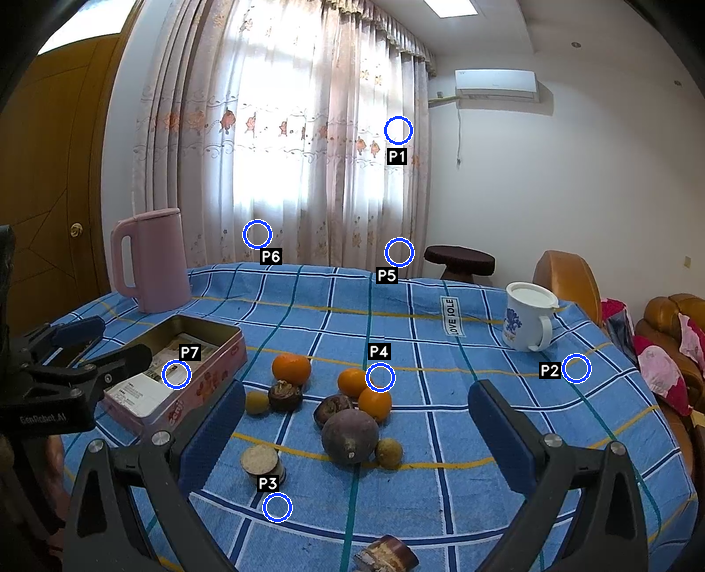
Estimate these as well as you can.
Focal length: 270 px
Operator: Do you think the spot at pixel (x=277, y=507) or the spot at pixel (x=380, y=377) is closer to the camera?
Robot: the spot at pixel (x=277, y=507)
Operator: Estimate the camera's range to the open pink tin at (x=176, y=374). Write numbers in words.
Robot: two hundred ninety-nine millimetres
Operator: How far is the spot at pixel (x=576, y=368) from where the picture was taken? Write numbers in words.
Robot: three hundred millimetres
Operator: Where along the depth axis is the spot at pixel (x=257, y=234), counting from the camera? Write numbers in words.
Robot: one thousand three hundred twenty-eight millimetres
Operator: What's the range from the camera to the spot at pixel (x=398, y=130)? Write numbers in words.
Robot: one thousand eight hundred seventy-three millimetres
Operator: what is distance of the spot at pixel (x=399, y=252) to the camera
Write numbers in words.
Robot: two thousand two hundred eighty-two millimetres
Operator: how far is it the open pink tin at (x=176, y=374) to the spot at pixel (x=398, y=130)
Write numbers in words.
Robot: two thousand two hundred sixty-five millimetres
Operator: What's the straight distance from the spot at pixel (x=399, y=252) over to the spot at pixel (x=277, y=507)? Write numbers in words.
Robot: two thousand two hundred forty-seven millimetres
